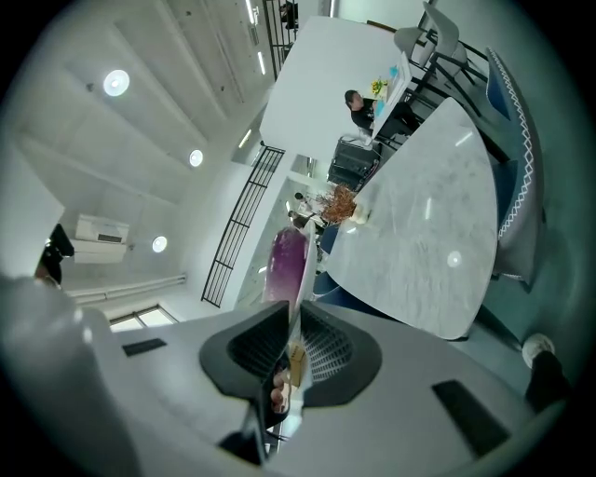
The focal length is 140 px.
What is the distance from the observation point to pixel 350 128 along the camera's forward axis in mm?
2752

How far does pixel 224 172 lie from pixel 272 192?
212.6 cm

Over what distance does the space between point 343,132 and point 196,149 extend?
5357mm

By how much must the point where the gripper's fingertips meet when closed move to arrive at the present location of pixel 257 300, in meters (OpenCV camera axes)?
(-1.878, 3.227, 6.354)

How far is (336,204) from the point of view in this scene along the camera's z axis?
2.152 ft

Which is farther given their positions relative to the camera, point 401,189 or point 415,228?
point 401,189

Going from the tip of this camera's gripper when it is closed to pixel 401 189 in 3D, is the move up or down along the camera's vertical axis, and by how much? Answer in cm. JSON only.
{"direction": "up", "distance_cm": 21.4}

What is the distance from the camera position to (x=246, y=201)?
15.426 ft

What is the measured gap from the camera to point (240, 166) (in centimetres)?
479.7

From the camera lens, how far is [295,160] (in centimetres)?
477.1

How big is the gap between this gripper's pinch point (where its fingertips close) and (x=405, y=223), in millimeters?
424

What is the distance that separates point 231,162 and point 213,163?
30.04 inches

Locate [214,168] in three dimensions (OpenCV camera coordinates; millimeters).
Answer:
(-3147, -2574, 4741)

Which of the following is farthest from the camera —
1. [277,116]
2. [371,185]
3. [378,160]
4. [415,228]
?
[277,116]

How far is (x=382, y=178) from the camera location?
64.1 cm

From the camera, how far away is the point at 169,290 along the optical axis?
12.160 feet

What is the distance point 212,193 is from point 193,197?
0.872 m

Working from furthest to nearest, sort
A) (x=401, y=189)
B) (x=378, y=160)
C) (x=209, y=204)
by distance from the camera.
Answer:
(x=209, y=204)
(x=378, y=160)
(x=401, y=189)

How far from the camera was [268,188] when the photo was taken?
4569 mm

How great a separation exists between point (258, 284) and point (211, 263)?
7.351ft

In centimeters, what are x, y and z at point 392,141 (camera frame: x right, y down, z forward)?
(123.2, -118.4, 138.3)

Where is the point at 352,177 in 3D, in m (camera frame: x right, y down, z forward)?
(1.587, -1.586, 3.612)

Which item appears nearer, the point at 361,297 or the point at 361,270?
the point at 361,297

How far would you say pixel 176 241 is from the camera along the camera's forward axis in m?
4.513

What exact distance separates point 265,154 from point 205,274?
16.456 feet

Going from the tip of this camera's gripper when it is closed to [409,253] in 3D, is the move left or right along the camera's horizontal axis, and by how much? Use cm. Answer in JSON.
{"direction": "right", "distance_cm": 29.5}

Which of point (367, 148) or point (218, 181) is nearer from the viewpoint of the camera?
point (367, 148)
